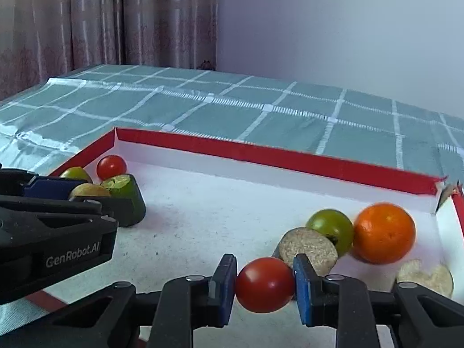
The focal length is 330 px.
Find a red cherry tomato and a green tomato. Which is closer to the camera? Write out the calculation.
Red cherry tomato: pixel (266, 280), depth ≈ 12.6 cm
Green tomato: pixel (333, 224), depth ≈ 21.0 cm
Comparison: 12.6 < 21.0
Closer to the camera: red cherry tomato
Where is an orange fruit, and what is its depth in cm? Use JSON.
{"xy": [385, 232], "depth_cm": 20.8}
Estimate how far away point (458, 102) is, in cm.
90.4
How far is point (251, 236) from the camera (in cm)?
24.1
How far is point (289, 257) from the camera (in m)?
0.183
